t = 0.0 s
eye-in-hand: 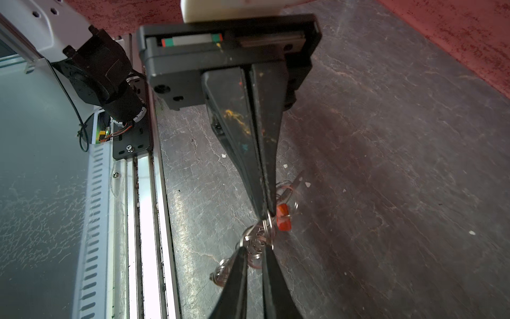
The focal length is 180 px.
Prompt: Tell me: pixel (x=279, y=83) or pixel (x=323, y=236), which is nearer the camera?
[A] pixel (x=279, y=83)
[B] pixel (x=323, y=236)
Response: A

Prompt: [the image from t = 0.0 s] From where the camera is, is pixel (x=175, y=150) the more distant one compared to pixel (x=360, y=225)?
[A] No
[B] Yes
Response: B

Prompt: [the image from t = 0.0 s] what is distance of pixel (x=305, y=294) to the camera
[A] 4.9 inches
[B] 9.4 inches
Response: B

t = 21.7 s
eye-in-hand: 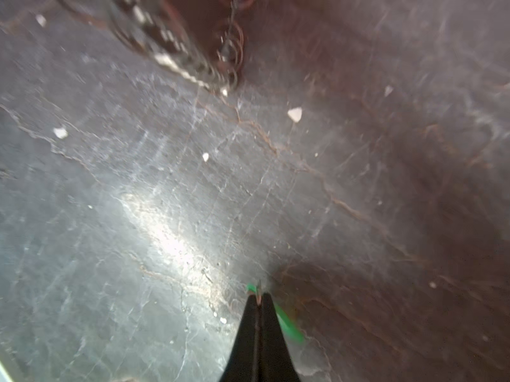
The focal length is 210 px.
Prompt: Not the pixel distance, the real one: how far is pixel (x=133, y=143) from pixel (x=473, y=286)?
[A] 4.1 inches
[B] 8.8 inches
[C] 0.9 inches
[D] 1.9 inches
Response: B

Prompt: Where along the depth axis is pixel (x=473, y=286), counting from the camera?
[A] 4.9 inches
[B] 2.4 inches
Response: A

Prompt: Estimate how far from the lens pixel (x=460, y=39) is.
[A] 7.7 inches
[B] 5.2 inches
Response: B

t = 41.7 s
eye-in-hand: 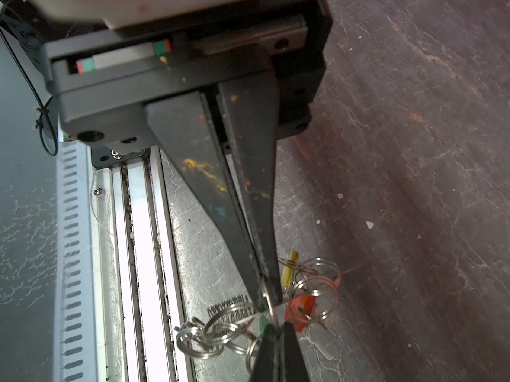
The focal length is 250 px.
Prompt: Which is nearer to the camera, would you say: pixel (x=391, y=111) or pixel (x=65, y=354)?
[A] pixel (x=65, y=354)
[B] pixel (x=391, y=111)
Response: A

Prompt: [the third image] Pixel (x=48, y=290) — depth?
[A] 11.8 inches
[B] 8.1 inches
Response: A

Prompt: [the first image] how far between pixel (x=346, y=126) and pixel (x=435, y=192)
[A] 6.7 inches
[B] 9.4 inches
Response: A

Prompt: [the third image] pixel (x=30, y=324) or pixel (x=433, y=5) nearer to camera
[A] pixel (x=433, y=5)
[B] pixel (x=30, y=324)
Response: B

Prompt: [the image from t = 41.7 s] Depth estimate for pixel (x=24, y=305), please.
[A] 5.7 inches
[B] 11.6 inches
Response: B

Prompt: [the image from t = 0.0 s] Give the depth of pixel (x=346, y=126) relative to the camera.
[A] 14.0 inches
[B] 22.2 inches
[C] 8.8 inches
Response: A

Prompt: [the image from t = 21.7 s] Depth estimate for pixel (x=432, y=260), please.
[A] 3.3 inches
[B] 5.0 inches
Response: B

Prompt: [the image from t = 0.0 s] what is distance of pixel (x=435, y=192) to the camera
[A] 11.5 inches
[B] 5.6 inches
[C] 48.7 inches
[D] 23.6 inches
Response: A

